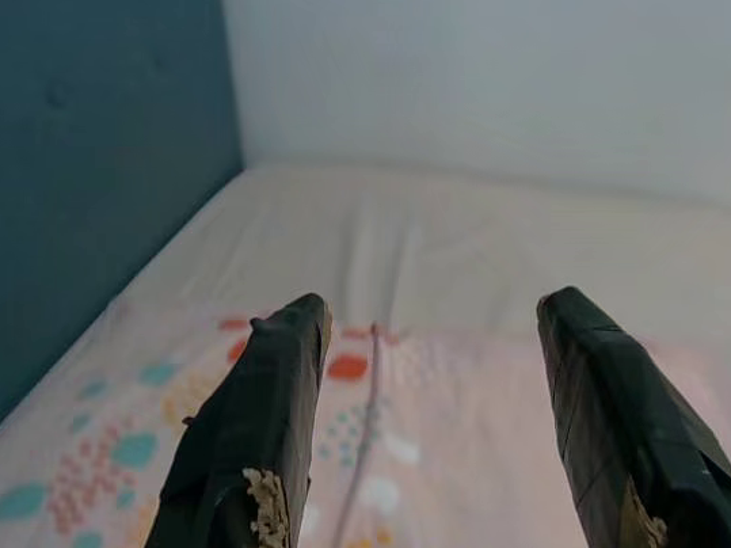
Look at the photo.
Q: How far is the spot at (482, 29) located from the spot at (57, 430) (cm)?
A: 80.8 centimeters
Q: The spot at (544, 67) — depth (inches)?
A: 34.9 inches
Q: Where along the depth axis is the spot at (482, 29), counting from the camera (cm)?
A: 87.7 centimeters
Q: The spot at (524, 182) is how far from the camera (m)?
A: 0.999 meters
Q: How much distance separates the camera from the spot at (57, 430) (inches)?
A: 15.8 inches
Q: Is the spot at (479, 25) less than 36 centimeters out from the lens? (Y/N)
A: N
